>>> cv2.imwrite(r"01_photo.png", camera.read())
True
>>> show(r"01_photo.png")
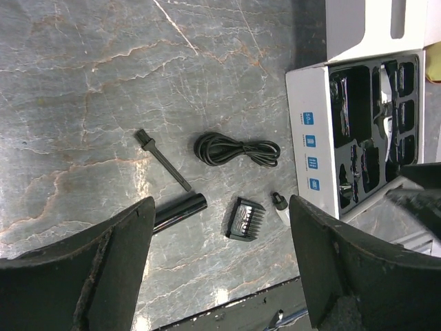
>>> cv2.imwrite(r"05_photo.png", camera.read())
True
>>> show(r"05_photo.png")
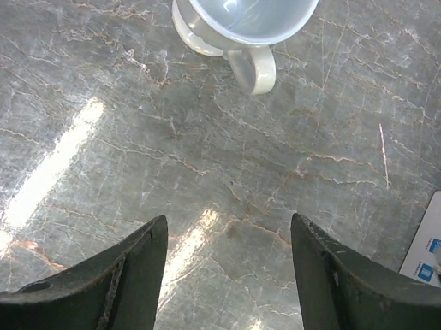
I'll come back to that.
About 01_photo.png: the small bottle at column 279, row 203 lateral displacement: right by 2.9 inches
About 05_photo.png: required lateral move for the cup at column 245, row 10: right
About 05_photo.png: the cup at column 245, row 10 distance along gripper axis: 7.1 inches
